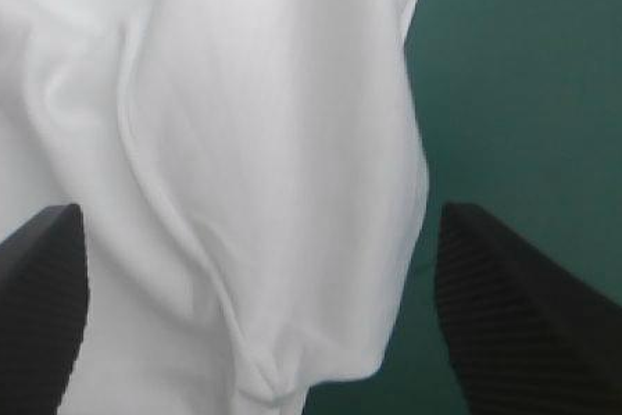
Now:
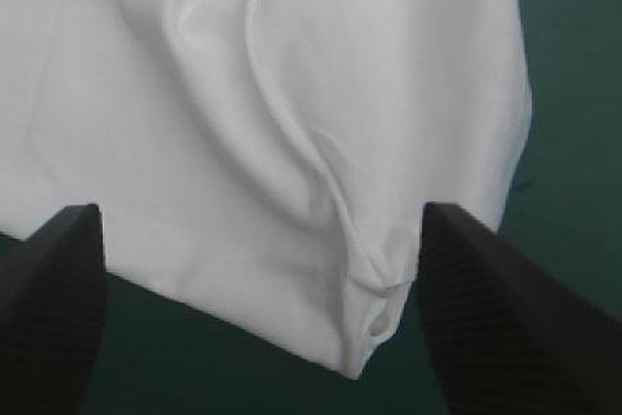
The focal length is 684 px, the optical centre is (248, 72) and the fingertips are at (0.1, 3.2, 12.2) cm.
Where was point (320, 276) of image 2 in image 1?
[208, 386]
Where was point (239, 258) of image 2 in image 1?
[121, 369]
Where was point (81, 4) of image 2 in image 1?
out of view
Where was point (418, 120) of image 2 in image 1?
[307, 205]
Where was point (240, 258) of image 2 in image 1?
[122, 369]
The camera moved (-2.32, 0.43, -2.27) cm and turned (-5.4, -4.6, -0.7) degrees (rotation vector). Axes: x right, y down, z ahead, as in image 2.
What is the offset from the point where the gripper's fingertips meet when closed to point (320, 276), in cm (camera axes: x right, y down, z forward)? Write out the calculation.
In image 1: (208, 386)
Lens distortion: small
Without the rotation = (208, 386) rotated by (5.4, 4.6, 0.7) degrees = (260, 310)
Shift in x = 260 − 320 = -60 px
Pixels from centre = 260 − 248 = 12 px
Depth = (focal length × move right − pixels from centre × move ahead) / shift = (684 × (-2.32) − 12 × (-2.27)) / (-60) = (-1586.88 − (-27.24)) / (-60) = -1559.64 / (-60) = 26.0 cm
Right of the camera = (x − centre x) × depth / focal length = (320 − 248) × 26.0 / 684 = 2.7 cm
Down from the camera = (y − centre y) × depth / focal length = (276 − 72) × 26.0 / 684 = 7.8 cm
From the fingertips = (right, down, depth) − fingertips = (2.7, 7.8, 26.0) − (0.1, 3.2, 12.2) = (2.6, 4.6, 13.8) cm
Is that point where the fingertips would close? no
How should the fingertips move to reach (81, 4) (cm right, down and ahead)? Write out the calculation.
In image 1: out of view, so can't triangulate
Estimated depth ≈ 26.5 cm
Right of the camera = (x − centre x) × depth / focal length = (81 − 248) × 26.5 / 684 = -6.5 cm
Down from the camera = (y − centre y) × depth / focal length = (4 − 72) × 26.5 / 684 = -2.6 cm
From the fingertips = (right, down, depth) − fingertips = (-6.5, -2.6, 26.5) − (0.1, 3.2, 12.2) = (-6.6, -5.8, 14.3) cm
Is that point where the fingertips would close? no
